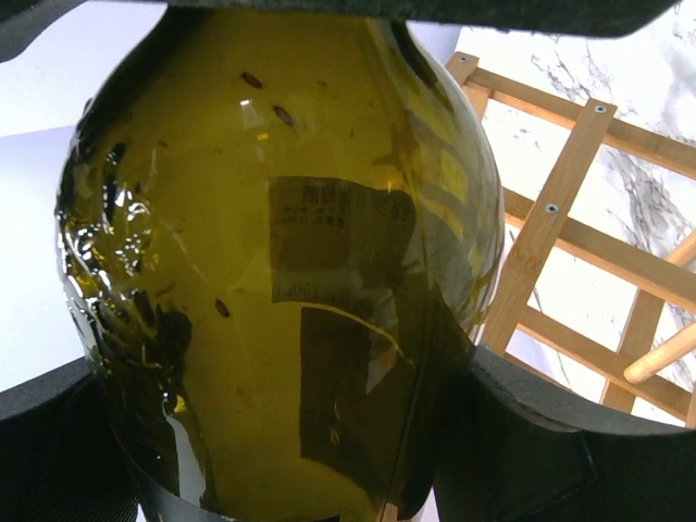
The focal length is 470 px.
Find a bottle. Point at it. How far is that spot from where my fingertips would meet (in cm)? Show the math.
Where the fingertips would meet: pixel (293, 326), depth ≈ 14.9 cm
Bottle: pixel (282, 209), depth ≈ 6.4 cm
Forward = object depth − fingertip depth = 6.4 − 14.9 = -8.5 cm
Right of the fingertips ≈ 0.3 cm
Down from the fingertips ≈ -2.7 cm
Straight-line distance = √(forward² + right² + down²) = √((-8.5)² + 0.3² + (-2.7)²) = 8.9 cm
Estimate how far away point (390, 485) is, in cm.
8.4
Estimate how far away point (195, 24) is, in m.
0.065
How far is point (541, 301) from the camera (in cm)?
61.2
